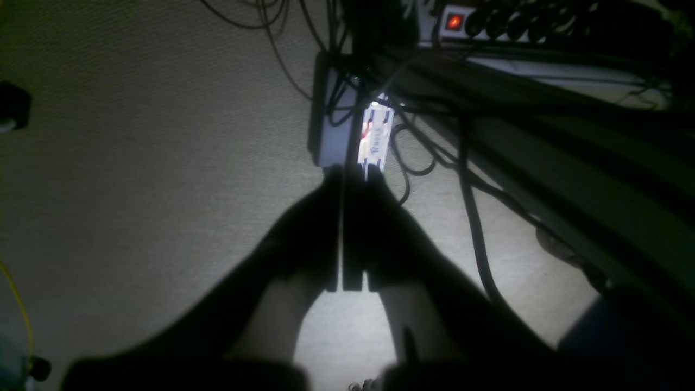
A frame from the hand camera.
- direct distance the spot at (73, 333)–the spot at (354, 349) (cm): 87.3
- the spot at (285, 152) distance from the spot at (349, 358) (cm): 82.8
- the spot at (73, 333)-the spot at (396, 121) closer to camera: spot at (396, 121)
